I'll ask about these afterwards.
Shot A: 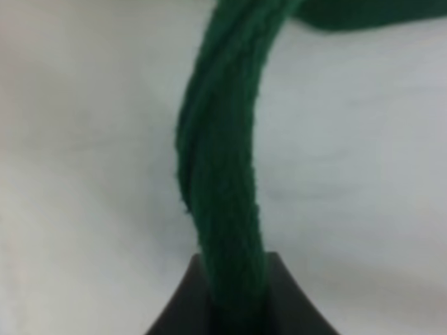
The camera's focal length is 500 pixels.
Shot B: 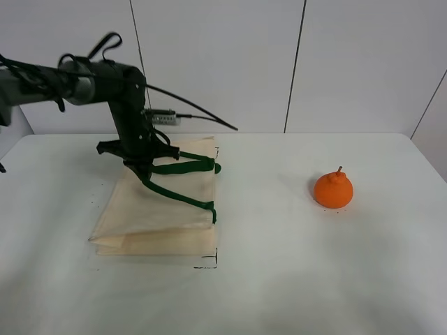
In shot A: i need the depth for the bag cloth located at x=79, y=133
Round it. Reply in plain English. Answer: The bag cloth located at x=79, y=133 has a depth from the camera of 22cm.
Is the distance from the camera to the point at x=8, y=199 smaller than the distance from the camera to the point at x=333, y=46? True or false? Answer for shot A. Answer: false
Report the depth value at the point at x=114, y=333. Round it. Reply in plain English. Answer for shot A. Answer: The z-distance from the camera to the point at x=114, y=333 is 25cm.
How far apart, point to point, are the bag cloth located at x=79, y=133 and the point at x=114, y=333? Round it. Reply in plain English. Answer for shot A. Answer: Going straight from the bag cloth located at x=79, y=133 to the point at x=114, y=333 covers 11cm.
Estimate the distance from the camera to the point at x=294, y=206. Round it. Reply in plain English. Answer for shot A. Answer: The camera is separated from the point at x=294, y=206 by 22cm.
